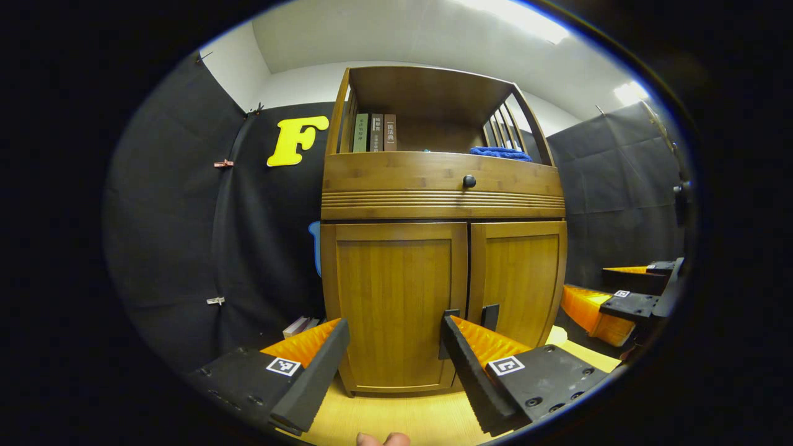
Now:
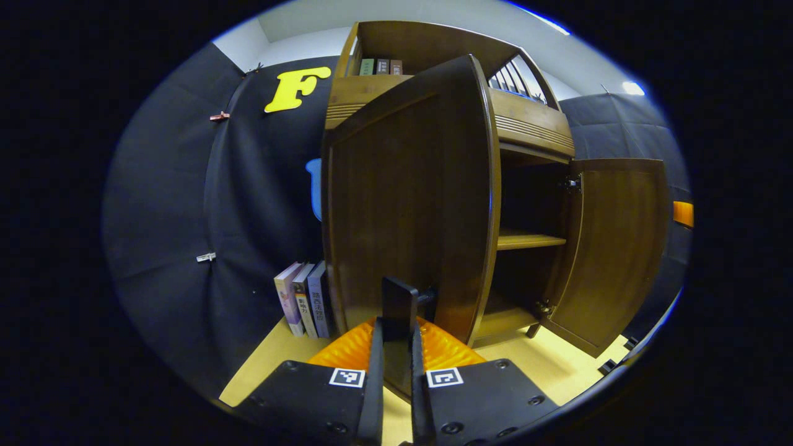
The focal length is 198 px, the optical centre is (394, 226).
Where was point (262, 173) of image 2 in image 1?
[267, 229]
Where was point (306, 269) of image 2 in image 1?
[312, 323]
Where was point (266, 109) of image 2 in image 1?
[268, 162]
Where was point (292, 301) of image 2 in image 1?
hidden
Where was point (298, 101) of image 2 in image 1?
[299, 157]
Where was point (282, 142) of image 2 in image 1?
[285, 199]
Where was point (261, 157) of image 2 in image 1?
[266, 213]
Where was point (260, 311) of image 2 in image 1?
hidden
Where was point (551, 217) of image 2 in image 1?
hidden
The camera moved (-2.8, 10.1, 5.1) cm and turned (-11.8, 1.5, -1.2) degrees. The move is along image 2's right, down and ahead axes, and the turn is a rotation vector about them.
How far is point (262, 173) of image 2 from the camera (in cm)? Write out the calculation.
Match in image 1: (267, 229)
Lens distortion: too large to triangulate
Depth ~ 65.9 cm
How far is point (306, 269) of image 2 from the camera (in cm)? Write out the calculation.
Match in image 1: (312, 323)
Lens distortion: too large to triangulate
Depth ~ 54.3 cm
